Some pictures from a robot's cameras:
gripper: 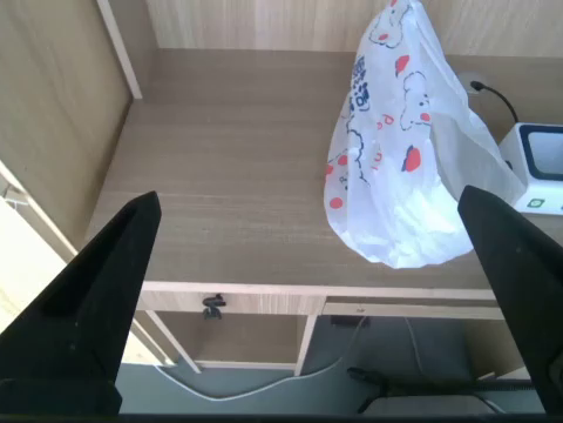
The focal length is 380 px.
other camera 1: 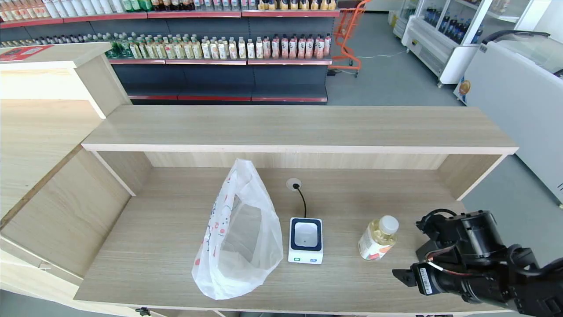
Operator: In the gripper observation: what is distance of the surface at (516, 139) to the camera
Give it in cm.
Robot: 54.0 centimetres
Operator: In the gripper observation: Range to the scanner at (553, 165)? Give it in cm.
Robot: 52.1 centimetres
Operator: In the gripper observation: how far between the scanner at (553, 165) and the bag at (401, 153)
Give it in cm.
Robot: 24.1 centimetres
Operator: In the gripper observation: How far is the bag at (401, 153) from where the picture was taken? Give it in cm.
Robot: 43.4 centimetres
